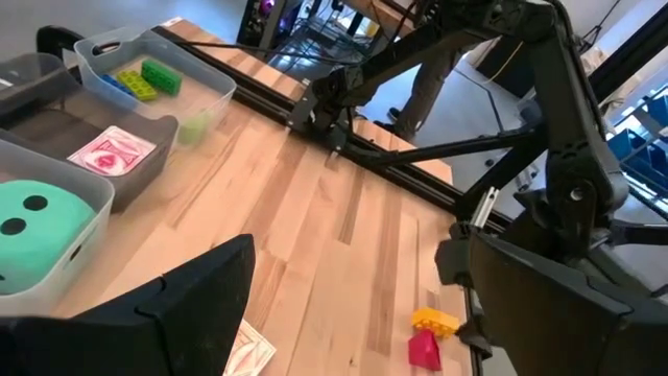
Question: What's the range from the camera to the surface at <458, 248>? Write numbers in words.
Answer: Seventeen inches

Question: For this image, determine the depth of the surface at <358, 219>. Write numbers in words.
Answer: Twenty-four inches

Question: Say which is nearer to the lens: the surface at <170, 307> or the surface at <319, 108>.
Answer: The surface at <170, 307>

Question: Quick one: depth of the surface at <170, 287>? Write numbers in words.
Answer: Three inches

Question: How far into the scene is the surface at <32, 250>, counting from the camera? Write numbers in words.
Answer: Eleven inches

Question: Tell me how far into the scene the surface at <448, 331> sits, measured from the camera. Write numbers in words.
Answer: Twenty inches

Question: Work out how far the surface at <358, 219> is from the surface at <448, 331>. Write numbers in words.
Answer: Nine inches

